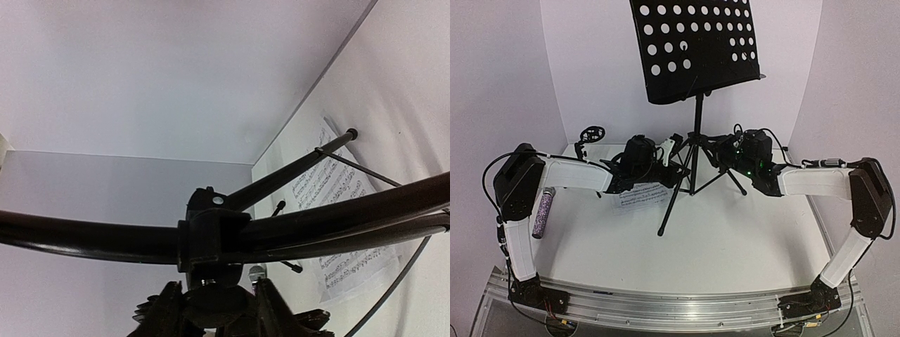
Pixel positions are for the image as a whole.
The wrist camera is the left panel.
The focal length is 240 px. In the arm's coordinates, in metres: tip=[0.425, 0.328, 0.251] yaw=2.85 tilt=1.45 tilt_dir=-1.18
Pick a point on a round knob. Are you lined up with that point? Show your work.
Round knob: pixel (224, 303)
Where the gripper would land if it went straight down: (218, 292)
Gap right in the picture ≈ 0.005 m
Gap up in the picture ≈ -0.005 m
Picture right, in the arm's axes = (cos(yaw), sin(yaw)) = (cos(2.85), sin(2.85)) = (-0.958, 0.287)
Picture up, in the arm's axes = (-sin(yaw), cos(yaw)) = (-0.287, -0.958)
Move = gap right × picture right + gap up × picture up = 0.005 × (-0.958, 0.287) + (-0.005) × (-0.287, -0.958) = (-0.003, 0.006) m
Goal = tip + move = (0.425, 0.328) + (-0.003, 0.006) = (0.422, 0.334) m
Distance to move = √((-0.003)² + 0.006²) = 0.007 m
Lined up (within 0.02 m)? 0.007 < 0.02, so yes
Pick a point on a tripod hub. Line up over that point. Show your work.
Tripod hub: pixel (211, 235)
Where the gripper would land if it went straight down: (218, 292)
Gap right in the picture ≈ 0.016 m, ignoring height (the point only appears left of the landing spot because of the viewpoint)
Gap up in the picture ≈ 0.023 m
Picture right, in the arm's axes = (cos(yaw), sin(yaw)) = (cos(2.85), sin(2.85)) = (-0.958, 0.287)
Picture up, in the arm's axes = (-sin(yaw), cos(yaw)) = (-0.287, -0.958)
Move = gap right × picture right + gap up × picture up = 0.016 × (-0.958, 0.287) + 0.023 × (-0.287, -0.958) = (-0.022, -0.017) m
Goal = tip + move = (0.425, 0.328) + (-0.022, -0.017) = (0.403, 0.311) m
Distance to move = √((-0.022)² + (-0.017)²) = 0.028 m
Lined up already (within 0.02 m)? 0.028 ≥ 0.02, so no
